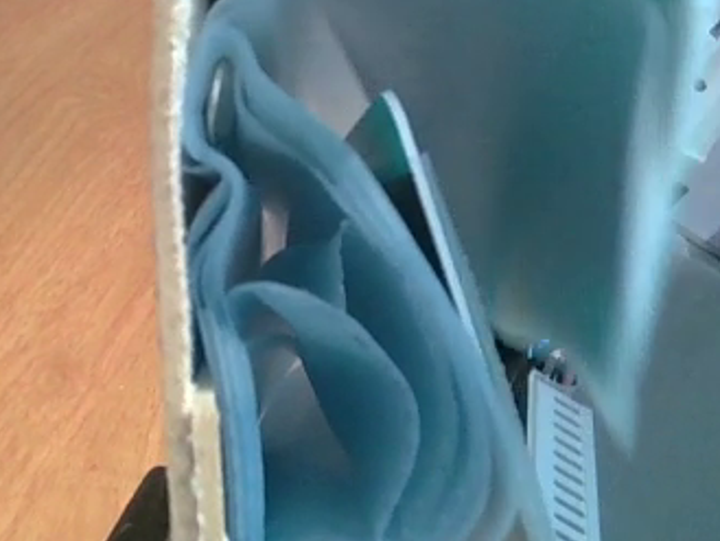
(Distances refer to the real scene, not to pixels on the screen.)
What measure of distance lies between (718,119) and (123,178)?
30.1 centimetres

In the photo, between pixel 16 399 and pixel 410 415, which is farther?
pixel 16 399

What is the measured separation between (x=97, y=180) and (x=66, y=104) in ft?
0.215

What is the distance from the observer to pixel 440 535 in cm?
8.7

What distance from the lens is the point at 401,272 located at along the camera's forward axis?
84mm

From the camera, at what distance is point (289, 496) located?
0.082 metres

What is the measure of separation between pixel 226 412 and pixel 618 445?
0.501 m

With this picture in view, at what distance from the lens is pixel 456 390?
8.6 centimetres

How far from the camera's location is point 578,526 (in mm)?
468

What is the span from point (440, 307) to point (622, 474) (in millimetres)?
467

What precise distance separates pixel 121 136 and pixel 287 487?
43.7 cm

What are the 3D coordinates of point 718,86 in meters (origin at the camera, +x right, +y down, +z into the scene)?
(0.163, -0.086, 0.420)

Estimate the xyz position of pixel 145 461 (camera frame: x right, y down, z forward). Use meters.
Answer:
(-0.089, 0.078, 0.349)

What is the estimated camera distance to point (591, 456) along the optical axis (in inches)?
20.26

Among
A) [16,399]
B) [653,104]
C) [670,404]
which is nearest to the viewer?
[653,104]

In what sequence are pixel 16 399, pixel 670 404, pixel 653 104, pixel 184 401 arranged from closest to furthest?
pixel 184 401 < pixel 653 104 < pixel 16 399 < pixel 670 404

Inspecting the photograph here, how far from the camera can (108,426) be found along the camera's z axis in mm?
351

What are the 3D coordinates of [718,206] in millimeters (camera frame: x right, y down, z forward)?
(312, -58, 812)

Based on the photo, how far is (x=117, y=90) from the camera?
1.701ft

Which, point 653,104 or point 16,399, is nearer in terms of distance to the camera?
point 653,104

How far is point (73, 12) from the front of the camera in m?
0.554
